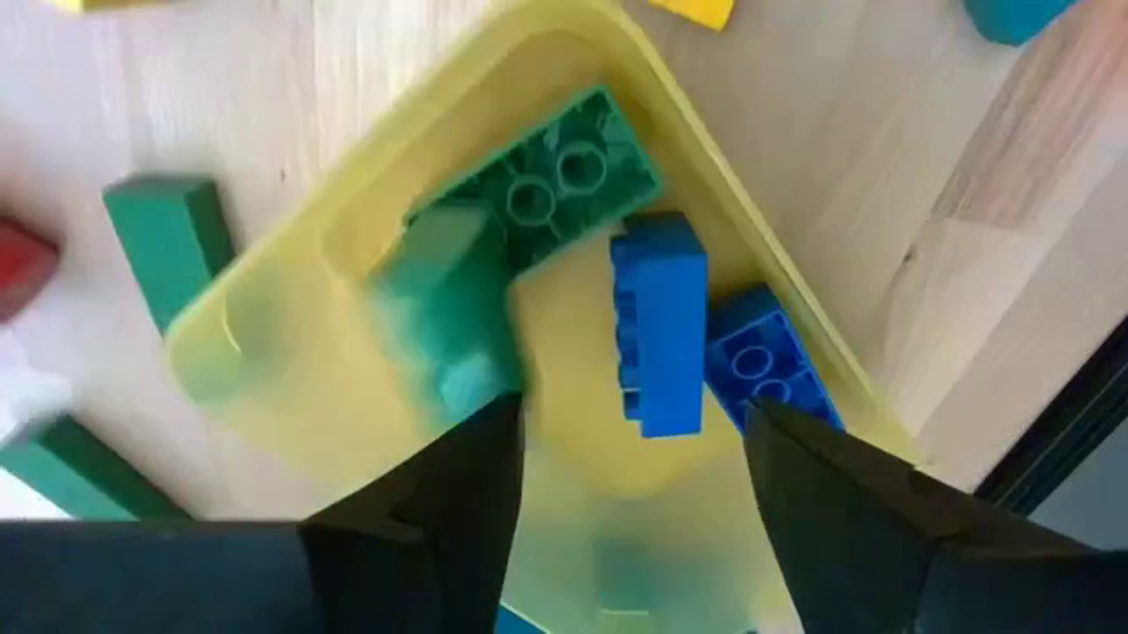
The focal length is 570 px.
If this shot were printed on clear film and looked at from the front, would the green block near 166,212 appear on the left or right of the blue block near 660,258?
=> Left.
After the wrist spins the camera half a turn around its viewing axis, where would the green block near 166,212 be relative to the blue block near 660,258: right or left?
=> Right.
